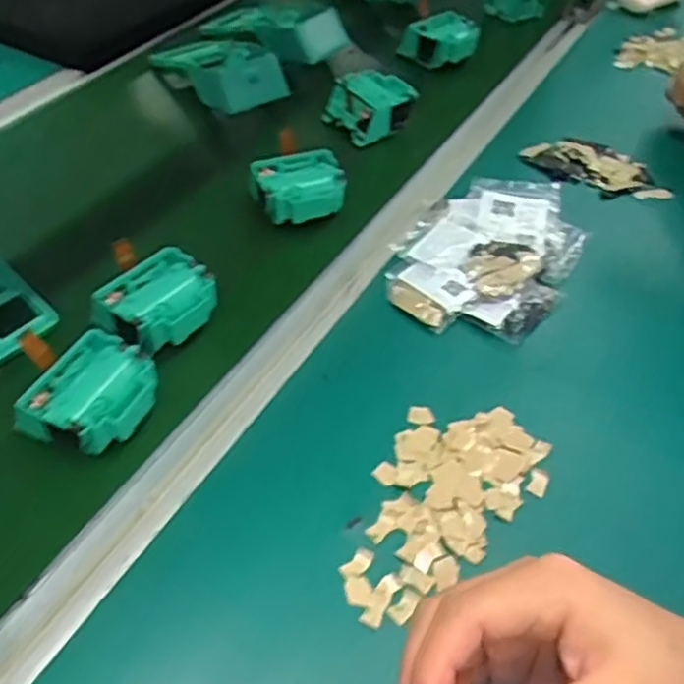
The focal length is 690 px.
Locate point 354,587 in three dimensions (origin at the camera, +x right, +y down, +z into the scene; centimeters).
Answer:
(0.7, 14.1, 39.5)

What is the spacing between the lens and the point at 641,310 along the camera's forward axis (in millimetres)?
622

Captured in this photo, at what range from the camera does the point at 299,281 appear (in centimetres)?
68.1

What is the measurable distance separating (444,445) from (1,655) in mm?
283

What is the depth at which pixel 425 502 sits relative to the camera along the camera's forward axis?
0.431m

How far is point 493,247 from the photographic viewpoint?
22.60 inches

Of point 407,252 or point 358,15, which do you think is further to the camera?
point 358,15

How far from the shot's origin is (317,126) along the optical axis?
725 millimetres

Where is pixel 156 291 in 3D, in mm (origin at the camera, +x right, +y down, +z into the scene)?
(-136, -37, 505)

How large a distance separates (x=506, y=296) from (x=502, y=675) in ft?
1.027

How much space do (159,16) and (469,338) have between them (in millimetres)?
770

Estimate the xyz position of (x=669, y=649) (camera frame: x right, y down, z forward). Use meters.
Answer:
(0.121, 0.113, 0.253)

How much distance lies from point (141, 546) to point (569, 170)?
533 mm

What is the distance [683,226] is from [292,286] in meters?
0.374

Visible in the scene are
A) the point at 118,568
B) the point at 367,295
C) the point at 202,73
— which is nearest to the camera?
the point at 118,568

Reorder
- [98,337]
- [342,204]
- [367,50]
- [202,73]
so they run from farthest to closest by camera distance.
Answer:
1. [367,50]
2. [202,73]
3. [342,204]
4. [98,337]

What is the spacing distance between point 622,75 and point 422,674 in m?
0.807

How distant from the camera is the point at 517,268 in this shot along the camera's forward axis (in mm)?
548

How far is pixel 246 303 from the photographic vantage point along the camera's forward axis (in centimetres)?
71.9

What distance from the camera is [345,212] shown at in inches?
24.56

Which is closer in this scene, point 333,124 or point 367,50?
point 333,124

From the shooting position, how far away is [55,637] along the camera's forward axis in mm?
371
